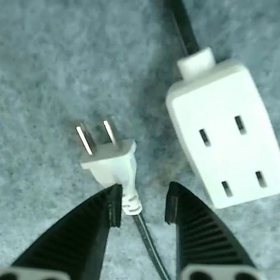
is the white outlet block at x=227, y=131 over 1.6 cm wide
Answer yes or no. yes
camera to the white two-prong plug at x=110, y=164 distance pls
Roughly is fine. Close to 11 cm.
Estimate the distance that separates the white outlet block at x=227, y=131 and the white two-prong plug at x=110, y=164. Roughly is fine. Best guess: 5 cm.
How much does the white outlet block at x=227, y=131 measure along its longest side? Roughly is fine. close to 6 cm
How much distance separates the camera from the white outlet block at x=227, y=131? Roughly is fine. That's 9 cm.
